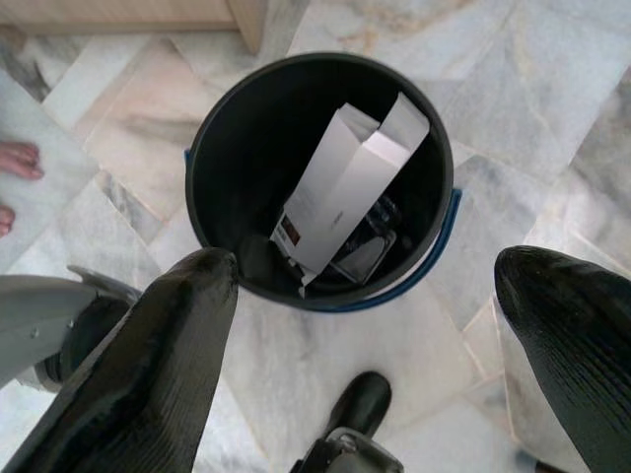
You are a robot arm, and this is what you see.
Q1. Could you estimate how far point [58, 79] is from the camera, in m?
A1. About 0.873 meters.

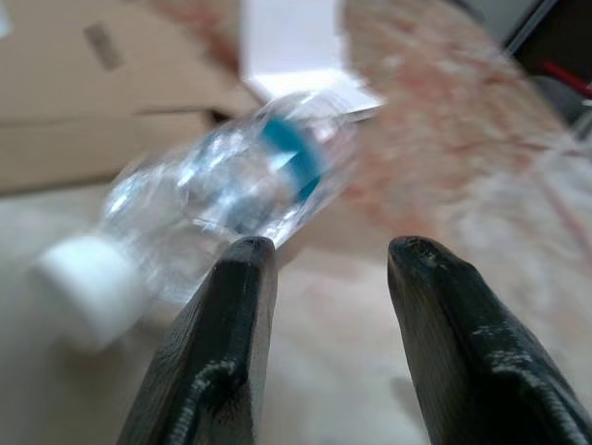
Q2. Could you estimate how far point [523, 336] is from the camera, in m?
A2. About 0.061 meters.

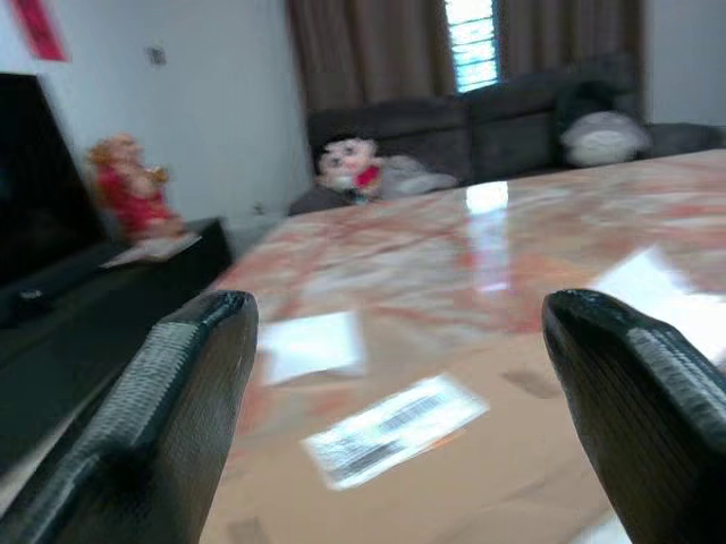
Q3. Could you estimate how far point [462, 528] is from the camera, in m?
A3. About 0.226 meters.

